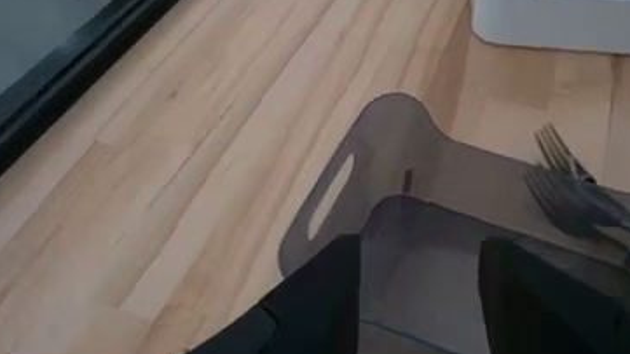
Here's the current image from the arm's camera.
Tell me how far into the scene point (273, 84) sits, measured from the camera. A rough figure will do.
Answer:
45 cm
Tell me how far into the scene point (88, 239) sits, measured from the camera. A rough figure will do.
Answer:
37 cm
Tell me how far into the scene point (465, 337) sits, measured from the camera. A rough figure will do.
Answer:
31 cm
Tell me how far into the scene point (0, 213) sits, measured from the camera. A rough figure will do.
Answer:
38 cm
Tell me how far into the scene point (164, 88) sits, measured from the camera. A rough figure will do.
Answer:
46 cm
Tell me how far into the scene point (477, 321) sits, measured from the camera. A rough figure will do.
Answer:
31 cm
